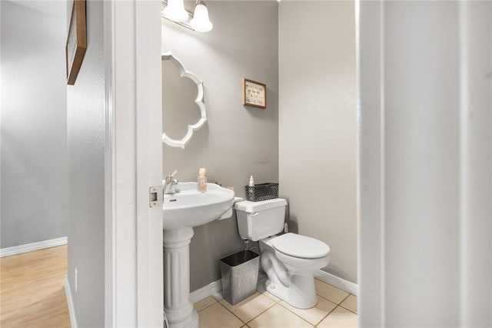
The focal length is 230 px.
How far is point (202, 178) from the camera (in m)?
1.592
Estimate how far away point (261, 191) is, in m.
1.972
